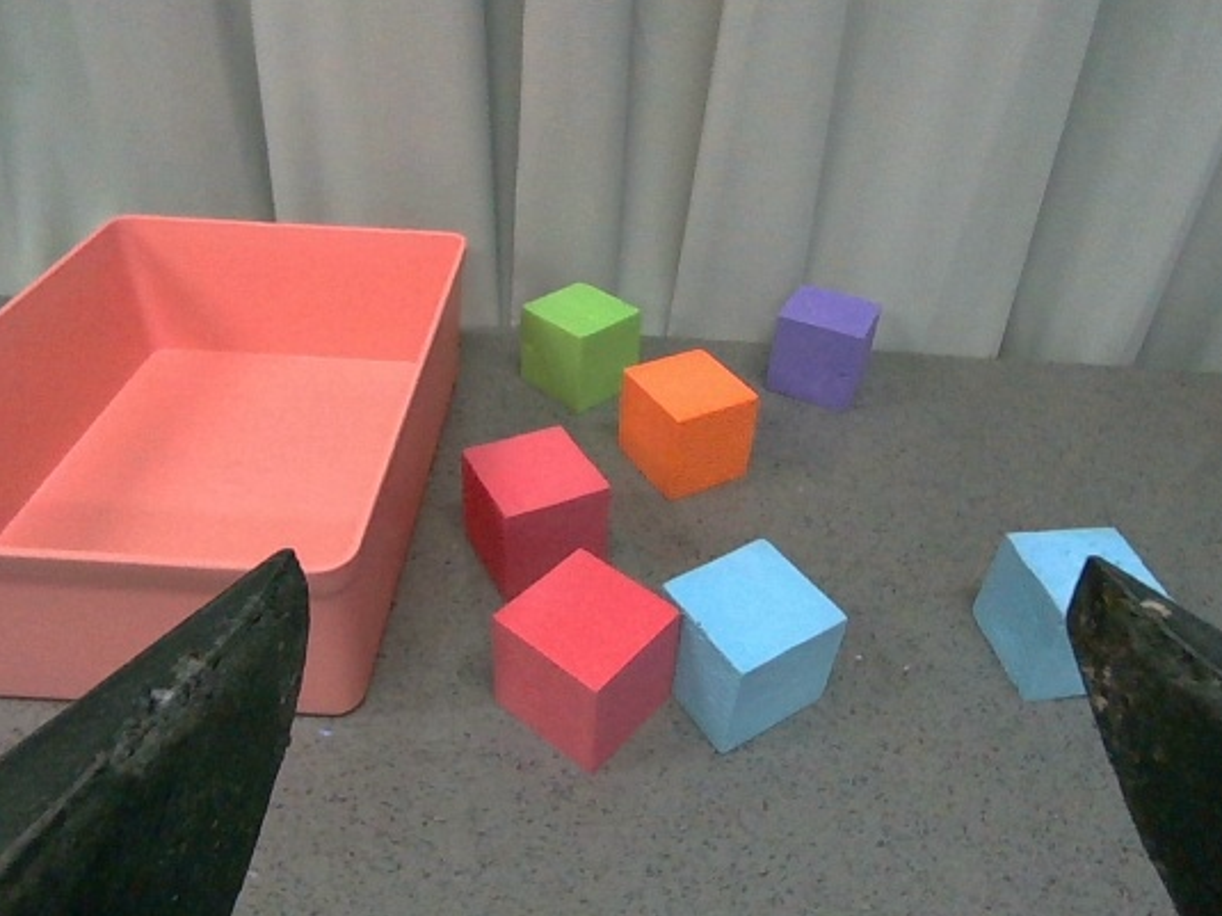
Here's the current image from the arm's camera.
Scanning the image column by column from left to right, which do you reach first, the block near column 585, row 645 or the purple cube near column 823, row 327? -> the block
In a camera coordinate system whose z axis points into the scene, would the purple cube near column 823, row 327 sit at a higher z than the block near column 585, row 645? -> yes
Would a coin placed midway between the purple cube near column 823, row 327 and the block near column 585, row 645 be on the right of the block near column 585, row 645 in the photo? -> yes
If two balls were rolled at equal speed straight from the camera, one to the block near column 585, row 645 and one to the purple cube near column 823, row 327, which object would be hit later, the purple cube near column 823, row 327 or the block near column 585, row 645? -> the purple cube
